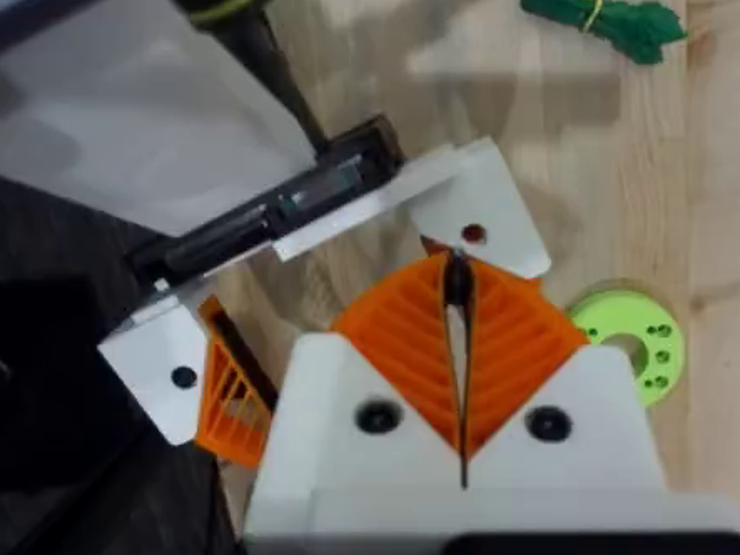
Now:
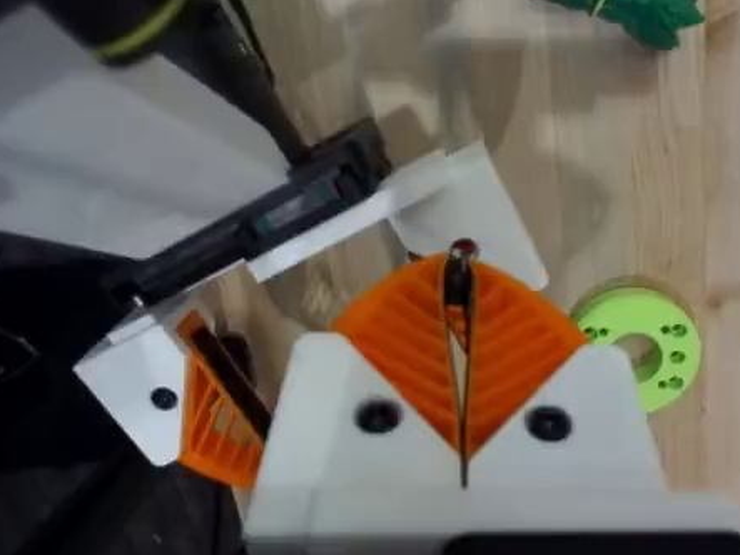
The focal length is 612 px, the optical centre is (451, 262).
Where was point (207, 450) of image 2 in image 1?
[221, 432]
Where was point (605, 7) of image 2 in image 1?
[595, 23]
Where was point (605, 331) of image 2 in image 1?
[595, 332]
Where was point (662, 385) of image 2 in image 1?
[648, 384]
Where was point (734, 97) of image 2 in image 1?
[713, 110]
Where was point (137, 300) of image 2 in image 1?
[160, 283]
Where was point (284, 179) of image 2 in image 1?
[312, 163]
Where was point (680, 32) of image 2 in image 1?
[664, 48]
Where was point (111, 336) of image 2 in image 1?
[134, 316]
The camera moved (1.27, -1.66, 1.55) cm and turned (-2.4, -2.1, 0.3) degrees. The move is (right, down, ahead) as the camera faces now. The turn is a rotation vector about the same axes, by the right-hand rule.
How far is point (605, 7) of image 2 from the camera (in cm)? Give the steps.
Match in image 1: (595, 23)
Lens distortion: small
Corrected for the turn = (595, 23) rotated by (2.4, 2.1, -0.3) degrees = (620, -10)
Shift in y = -10 - 7 = -17 px
Pixels from centre = -10 - 262 = -272 px
Depth = (focal length × move down - pixels from centre × move ahead) / shift = (612 × (-1.66) - (-272) × 1.55) / (-17) = (-1015.92 - (-421.6)) / (-17) = -594.32 / (-17) = 35.0 cm
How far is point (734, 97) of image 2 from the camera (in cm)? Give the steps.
Match in image 1: (713, 110)
Lens distortion: small
Corrected for the turn = (713, 110) rotated by (2.4, 2.1, -0.3) degrees = (742, 78)
Shift in y = 78 - 97 = -19 px
Pixels from centre = 78 - 262 = -184 px
Depth = (focal length × move down - pixels from centre × move ahead) / shift = (612 × (-1.66) - (-184) × 1.55) / (-19) = (-1015.92 - (-285.2)) / (-19) = -730.72 / (-19) = 38.5 cm
